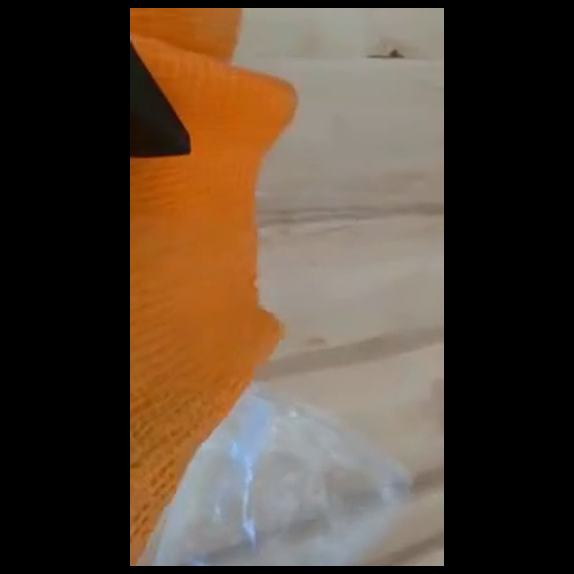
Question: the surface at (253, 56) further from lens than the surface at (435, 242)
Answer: nope

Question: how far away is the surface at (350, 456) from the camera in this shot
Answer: approx. 40.2 cm

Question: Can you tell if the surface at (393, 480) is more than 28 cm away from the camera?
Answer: yep

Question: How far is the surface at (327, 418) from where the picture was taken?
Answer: approx. 39.4 cm

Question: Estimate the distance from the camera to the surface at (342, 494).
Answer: approx. 40.0 cm

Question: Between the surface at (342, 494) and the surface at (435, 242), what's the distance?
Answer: approx. 20.8 cm

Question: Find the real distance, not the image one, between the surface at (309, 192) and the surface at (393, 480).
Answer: approx. 22.8 cm

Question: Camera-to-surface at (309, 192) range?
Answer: approx. 38.6 cm

